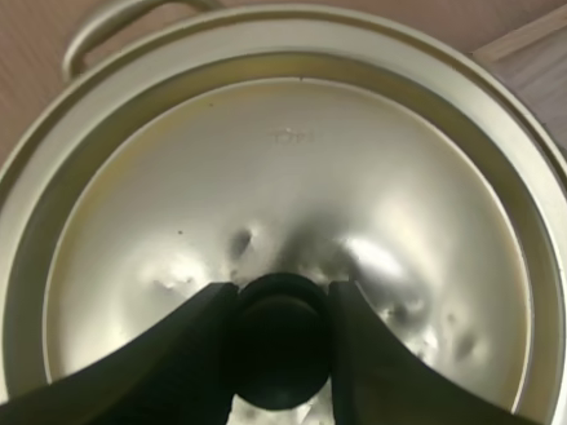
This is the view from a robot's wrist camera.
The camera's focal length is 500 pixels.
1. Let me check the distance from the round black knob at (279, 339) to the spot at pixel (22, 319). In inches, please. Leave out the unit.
3.1
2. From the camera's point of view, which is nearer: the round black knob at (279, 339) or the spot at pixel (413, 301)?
round black knob at (279, 339)
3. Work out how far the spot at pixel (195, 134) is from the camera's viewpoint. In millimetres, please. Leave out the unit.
149
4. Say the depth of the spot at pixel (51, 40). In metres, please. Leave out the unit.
0.239
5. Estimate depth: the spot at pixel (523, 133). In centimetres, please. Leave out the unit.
13.6
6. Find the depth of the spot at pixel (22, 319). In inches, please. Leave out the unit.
5.9
